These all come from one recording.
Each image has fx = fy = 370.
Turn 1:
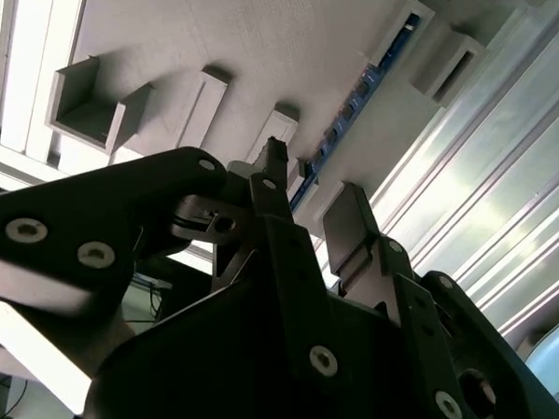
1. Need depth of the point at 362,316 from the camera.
8.8 cm
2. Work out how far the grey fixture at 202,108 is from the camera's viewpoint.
22.1 cm
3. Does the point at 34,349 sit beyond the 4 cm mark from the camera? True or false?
true
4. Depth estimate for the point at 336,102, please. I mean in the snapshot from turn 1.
22.5 cm
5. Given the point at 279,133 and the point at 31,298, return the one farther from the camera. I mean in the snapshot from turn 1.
the point at 279,133
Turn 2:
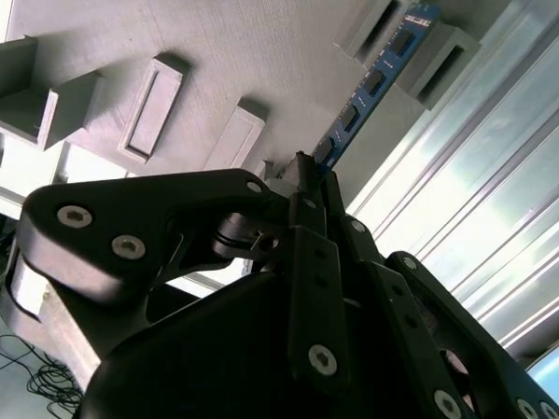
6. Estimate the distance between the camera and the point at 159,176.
9.6 cm
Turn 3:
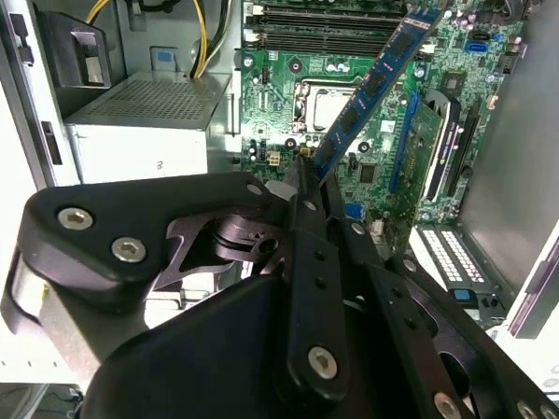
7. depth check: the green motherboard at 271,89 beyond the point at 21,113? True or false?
true
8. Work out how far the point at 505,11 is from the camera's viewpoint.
29.9 cm
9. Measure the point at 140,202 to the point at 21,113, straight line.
16.1 cm
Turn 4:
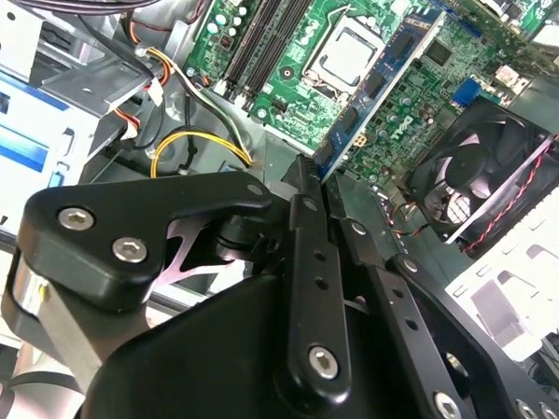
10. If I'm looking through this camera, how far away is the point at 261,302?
8.0 cm
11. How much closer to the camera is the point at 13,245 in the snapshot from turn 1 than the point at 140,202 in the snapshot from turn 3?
2.4 cm
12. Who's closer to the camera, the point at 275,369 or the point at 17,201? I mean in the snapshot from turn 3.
the point at 275,369
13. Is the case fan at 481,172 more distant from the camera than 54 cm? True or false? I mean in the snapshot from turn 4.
false
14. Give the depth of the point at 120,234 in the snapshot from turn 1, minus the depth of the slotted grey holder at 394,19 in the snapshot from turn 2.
-8.5 cm
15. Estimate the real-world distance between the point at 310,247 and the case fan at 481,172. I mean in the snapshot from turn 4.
20.9 cm
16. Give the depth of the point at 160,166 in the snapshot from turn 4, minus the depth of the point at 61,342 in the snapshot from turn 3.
31.2 cm
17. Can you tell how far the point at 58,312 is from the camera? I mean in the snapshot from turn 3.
6.9 cm
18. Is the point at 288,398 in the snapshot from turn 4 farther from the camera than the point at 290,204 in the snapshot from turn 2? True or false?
false
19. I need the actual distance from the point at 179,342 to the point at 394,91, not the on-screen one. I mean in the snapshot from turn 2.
17.4 cm
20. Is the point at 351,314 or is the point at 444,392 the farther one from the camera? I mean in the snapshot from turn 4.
the point at 351,314
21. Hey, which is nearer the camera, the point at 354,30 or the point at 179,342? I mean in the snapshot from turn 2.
the point at 179,342
